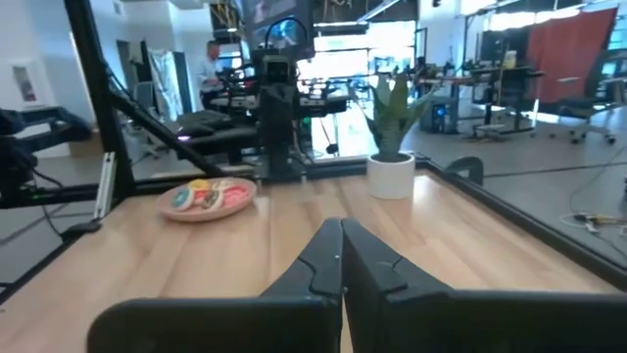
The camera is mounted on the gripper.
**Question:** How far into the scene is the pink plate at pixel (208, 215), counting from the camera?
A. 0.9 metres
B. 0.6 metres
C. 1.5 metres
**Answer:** B

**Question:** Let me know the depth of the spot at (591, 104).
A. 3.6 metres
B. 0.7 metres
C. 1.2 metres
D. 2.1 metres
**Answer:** A

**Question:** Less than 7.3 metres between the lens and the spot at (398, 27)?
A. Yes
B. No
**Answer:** A

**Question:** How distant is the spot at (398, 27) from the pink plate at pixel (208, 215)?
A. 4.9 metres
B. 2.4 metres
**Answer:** A

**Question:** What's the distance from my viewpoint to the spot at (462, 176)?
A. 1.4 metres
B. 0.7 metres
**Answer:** B

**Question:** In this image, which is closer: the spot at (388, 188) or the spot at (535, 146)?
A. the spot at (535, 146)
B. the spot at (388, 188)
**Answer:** B

